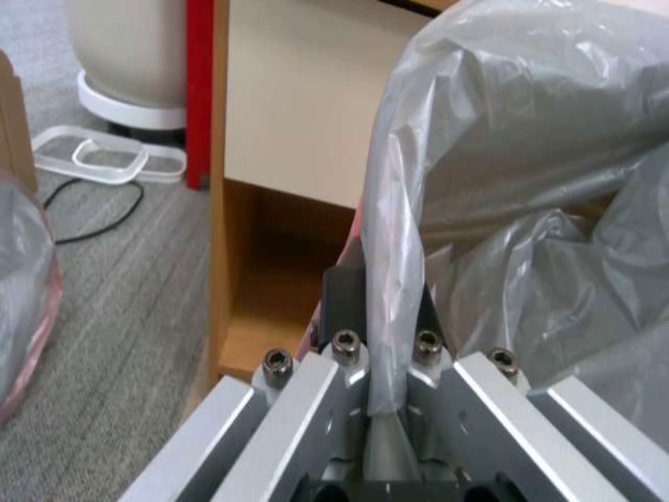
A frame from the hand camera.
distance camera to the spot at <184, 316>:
59 cm
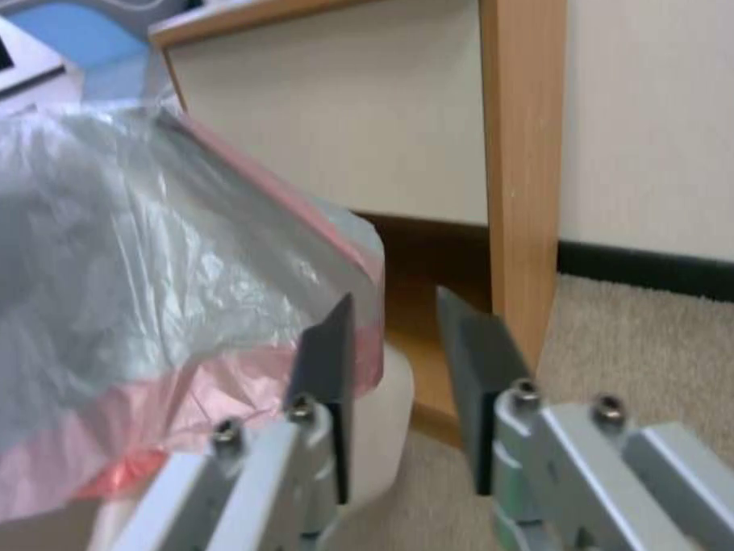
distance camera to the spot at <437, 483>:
52 cm
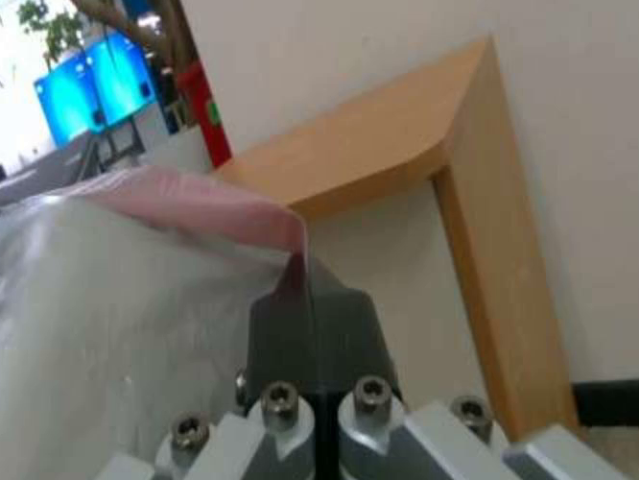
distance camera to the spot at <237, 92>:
77 cm
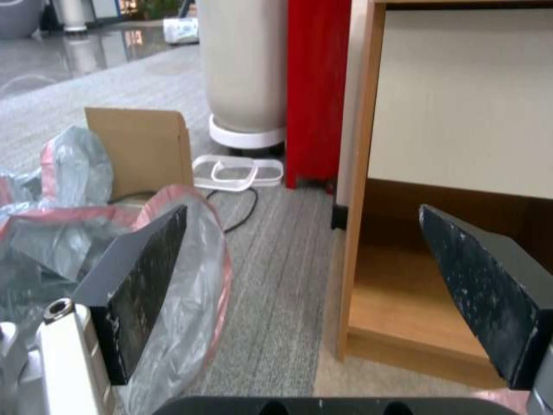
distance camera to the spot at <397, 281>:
54 cm
